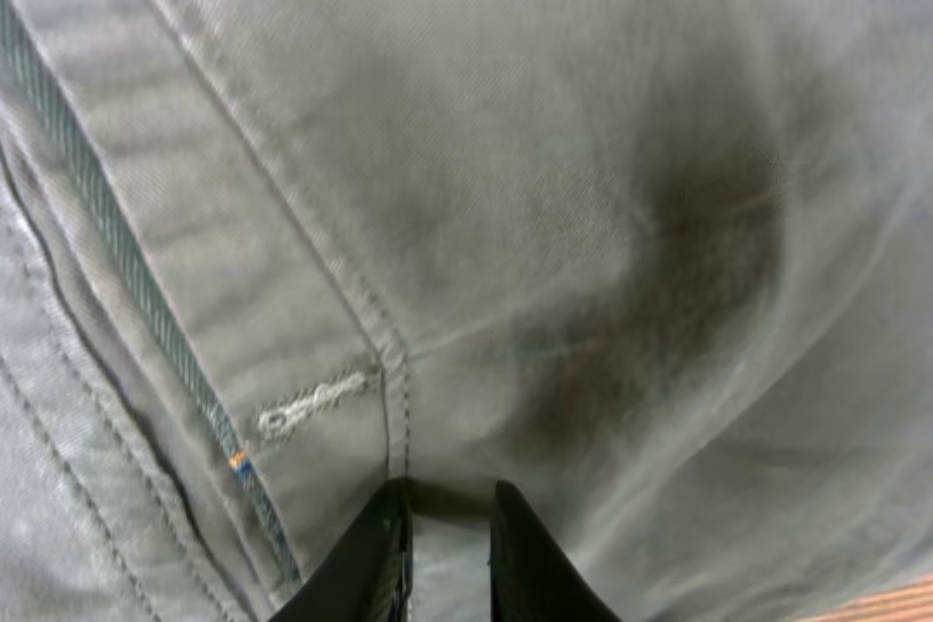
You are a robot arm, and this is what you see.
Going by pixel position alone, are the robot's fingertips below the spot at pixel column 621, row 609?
No.
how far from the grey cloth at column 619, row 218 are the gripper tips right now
About 58 mm.
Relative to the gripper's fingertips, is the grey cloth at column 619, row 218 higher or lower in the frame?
Higher.
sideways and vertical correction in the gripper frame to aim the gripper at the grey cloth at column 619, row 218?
Right by 30 mm; up by 44 mm.
